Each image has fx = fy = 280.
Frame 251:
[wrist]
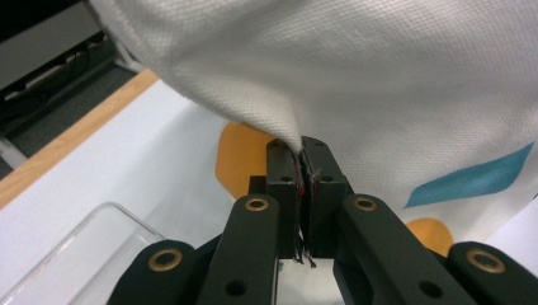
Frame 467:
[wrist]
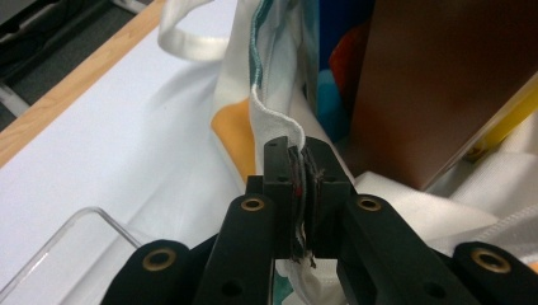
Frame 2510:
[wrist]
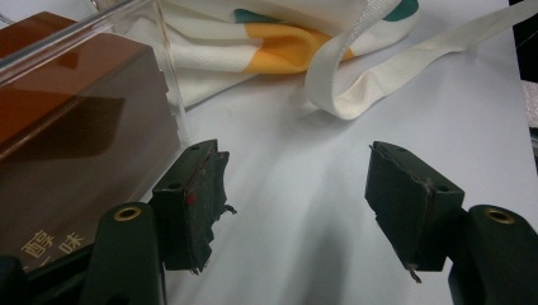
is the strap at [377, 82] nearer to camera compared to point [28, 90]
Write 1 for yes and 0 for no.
0
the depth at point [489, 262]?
around 2.1 inches
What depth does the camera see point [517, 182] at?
around 5.7 inches
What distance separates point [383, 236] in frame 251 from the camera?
around 2.4 inches
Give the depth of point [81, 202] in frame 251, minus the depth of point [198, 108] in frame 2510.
4.3 inches
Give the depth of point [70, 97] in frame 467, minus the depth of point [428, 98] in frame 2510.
5.3 inches
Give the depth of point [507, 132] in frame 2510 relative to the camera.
around 6.6 inches
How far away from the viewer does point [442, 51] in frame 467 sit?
around 3.5 inches
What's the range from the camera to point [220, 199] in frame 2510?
around 3.7 inches
